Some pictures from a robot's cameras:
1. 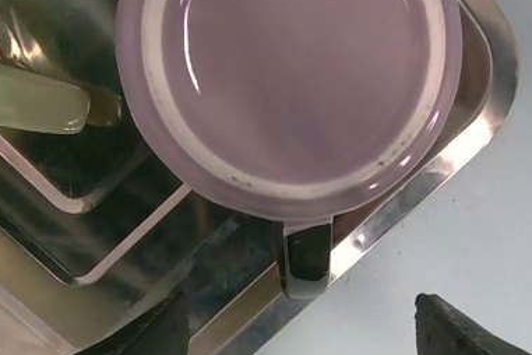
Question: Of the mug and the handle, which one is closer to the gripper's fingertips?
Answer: The handle.

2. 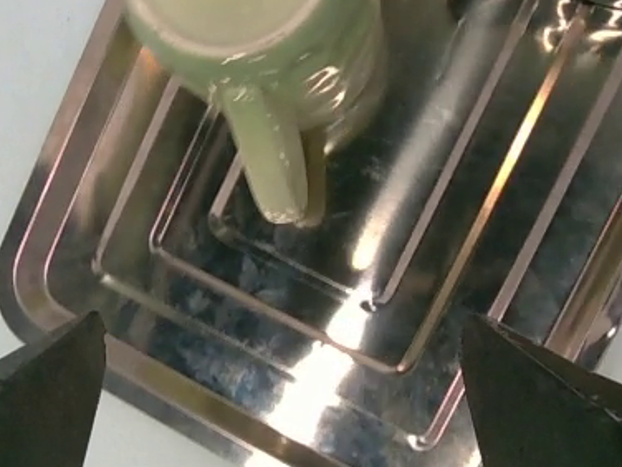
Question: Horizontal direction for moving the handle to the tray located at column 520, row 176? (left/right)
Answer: Right.

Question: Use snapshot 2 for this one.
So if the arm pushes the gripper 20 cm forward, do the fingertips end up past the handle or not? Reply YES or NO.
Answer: YES.

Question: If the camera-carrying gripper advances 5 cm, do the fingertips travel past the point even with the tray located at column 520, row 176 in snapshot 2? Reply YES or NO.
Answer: NO.

